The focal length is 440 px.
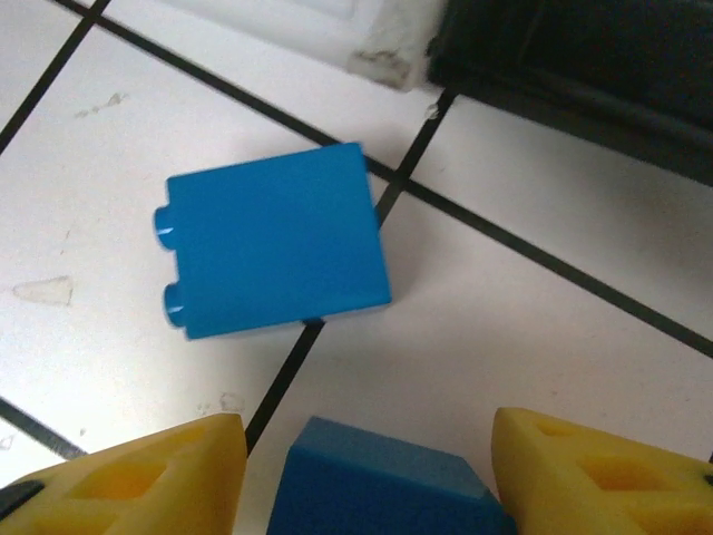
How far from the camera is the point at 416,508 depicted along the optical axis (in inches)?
2.87

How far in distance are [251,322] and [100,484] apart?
34mm

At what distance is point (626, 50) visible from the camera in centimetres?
7.2

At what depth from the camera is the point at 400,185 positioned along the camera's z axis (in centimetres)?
11.5

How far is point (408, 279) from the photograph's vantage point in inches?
4.39

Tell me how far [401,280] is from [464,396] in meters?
0.032

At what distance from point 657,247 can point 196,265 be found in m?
0.111

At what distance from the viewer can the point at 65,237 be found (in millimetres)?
115

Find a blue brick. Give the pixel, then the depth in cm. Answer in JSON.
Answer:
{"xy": [379, 485], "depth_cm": 7.4}

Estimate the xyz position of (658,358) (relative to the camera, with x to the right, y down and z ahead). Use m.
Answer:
(0.075, 0.021, 0.107)

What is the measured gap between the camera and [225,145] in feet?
0.385

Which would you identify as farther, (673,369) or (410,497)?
(673,369)

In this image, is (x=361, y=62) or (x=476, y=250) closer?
(x=361, y=62)

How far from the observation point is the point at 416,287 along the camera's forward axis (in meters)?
0.111

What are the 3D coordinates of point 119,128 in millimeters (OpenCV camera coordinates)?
(-64, -39, 119)

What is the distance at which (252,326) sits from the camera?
0.080m

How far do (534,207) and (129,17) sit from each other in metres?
0.124
